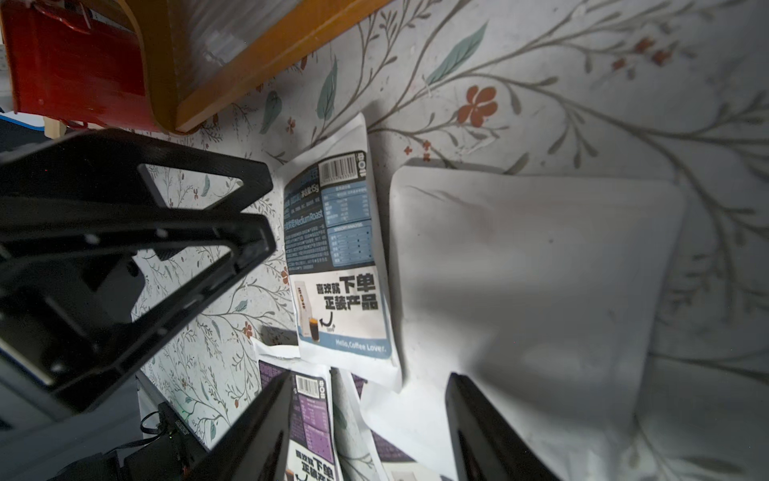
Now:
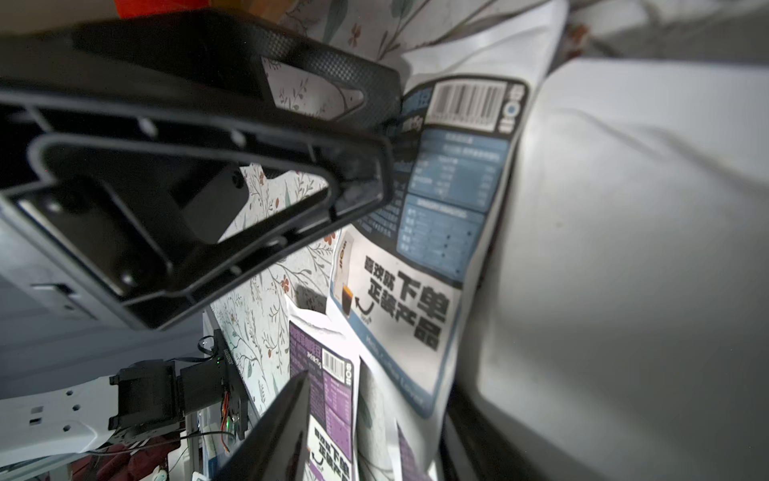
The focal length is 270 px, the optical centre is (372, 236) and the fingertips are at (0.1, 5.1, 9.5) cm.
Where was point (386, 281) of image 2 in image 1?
[334, 290]
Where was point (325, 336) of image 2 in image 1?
[297, 363]
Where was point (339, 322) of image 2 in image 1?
[309, 348]
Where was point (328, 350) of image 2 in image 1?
[301, 375]
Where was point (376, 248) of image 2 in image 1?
[320, 274]
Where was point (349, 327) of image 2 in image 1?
[319, 347]
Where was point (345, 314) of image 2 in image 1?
[315, 340]
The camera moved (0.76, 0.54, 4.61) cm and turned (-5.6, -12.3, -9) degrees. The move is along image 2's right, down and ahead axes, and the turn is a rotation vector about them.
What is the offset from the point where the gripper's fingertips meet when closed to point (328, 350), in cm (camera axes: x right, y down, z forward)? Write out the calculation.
In image 1: (301, 375)
Lens distortion: small, but non-square pixels can throw off triangulation
Estimated depth ≈ 16.0 cm
Right of the camera ≈ -2.6 cm
Down from the camera ≈ 6.4 cm
Offset = (right, down, depth) - fingertips = (-2.6, 6.4, 16.0) - (0.1, 5.1, 9.5) = (-2.7, 1.3, 6.5) cm
Is that point where the fingertips would close? no
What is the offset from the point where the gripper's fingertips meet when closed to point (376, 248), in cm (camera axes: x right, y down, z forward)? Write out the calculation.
In image 1: (320, 274)
Lens distortion: small
Without the rotation = (320, 274) rotated by (5.6, 12.3, 9) degrees = (375, 243)
Parallax in y = 243 - 248 = -5 px, too small to triangulate
Estimated depth ≈ 10.7 cm
Right of the camera = (x - centre x) * depth / focal length = (376 - 372) * 10.7 / 270 = 0.2 cm
Down from the camera = (y - centre y) * depth / focal length = (248 - 236) * 10.7 / 270 = 0.5 cm
Offset = (right, down, depth) - fingertips = (0.2, 0.5, 10.7) - (0.1, 5.1, 9.5) = (0.1, -4.6, 1.2) cm
Is that point where the fingertips would close? no
